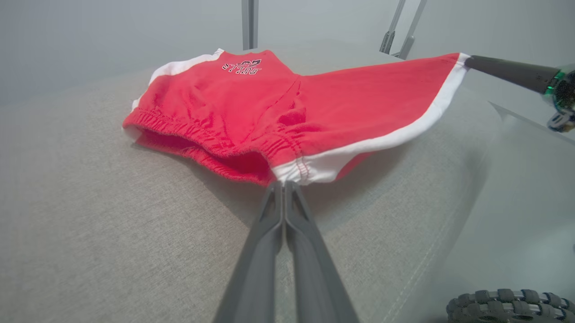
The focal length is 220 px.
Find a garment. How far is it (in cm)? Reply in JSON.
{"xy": [251, 111], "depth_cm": 24.3}
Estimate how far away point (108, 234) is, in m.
0.148
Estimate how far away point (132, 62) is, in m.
0.550
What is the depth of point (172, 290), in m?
0.135
